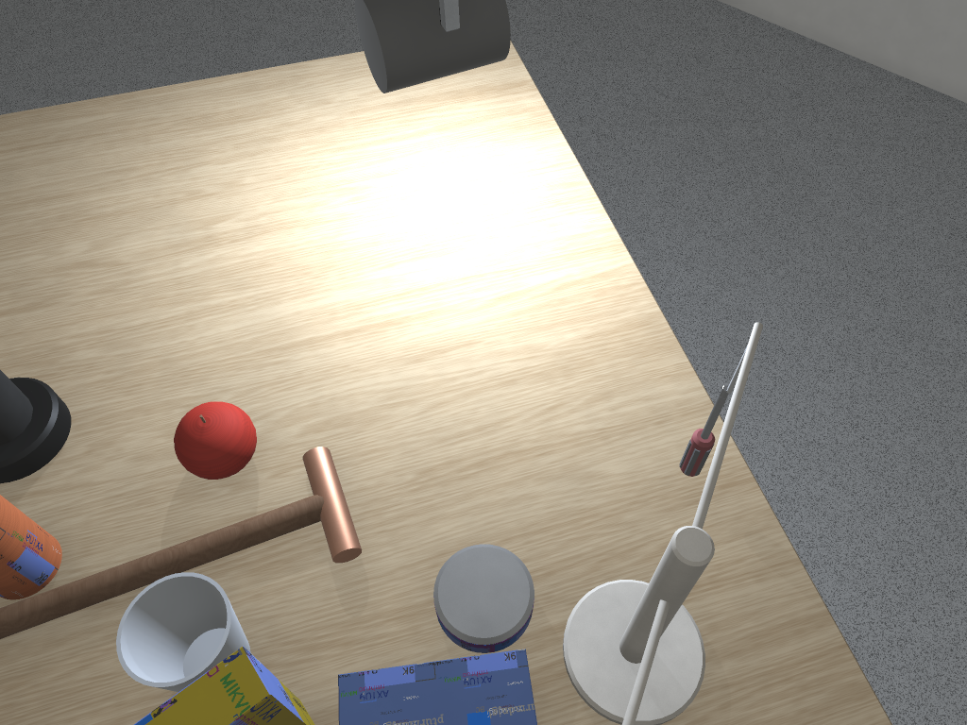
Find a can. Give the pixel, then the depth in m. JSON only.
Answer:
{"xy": [483, 598], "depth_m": 0.617}

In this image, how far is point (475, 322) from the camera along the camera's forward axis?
831 mm

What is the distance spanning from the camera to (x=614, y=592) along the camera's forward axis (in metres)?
0.639

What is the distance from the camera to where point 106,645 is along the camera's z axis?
63.3 centimetres

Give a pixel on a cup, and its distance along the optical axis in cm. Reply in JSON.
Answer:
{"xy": [178, 632], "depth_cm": 60.8}

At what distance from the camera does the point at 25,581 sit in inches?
24.99

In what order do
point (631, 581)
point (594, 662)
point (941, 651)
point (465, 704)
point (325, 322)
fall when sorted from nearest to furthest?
point (465, 704)
point (594, 662)
point (631, 581)
point (325, 322)
point (941, 651)

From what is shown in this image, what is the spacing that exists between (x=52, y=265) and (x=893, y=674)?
1646mm

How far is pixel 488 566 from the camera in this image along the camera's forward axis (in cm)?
63.2

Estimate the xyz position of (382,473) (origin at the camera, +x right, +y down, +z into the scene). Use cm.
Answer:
(-9.8, 10.8, 72.4)

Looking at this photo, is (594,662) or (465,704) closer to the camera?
(465,704)

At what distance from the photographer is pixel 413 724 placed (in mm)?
523

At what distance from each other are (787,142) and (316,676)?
2.371 metres

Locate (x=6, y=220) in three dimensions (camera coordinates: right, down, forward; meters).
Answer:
(-0.604, -0.180, 0.938)

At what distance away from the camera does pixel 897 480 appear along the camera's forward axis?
1.734m

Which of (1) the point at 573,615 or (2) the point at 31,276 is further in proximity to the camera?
(2) the point at 31,276

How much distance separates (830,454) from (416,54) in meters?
1.567

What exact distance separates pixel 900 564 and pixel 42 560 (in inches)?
64.66

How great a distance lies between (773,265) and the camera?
2.129m
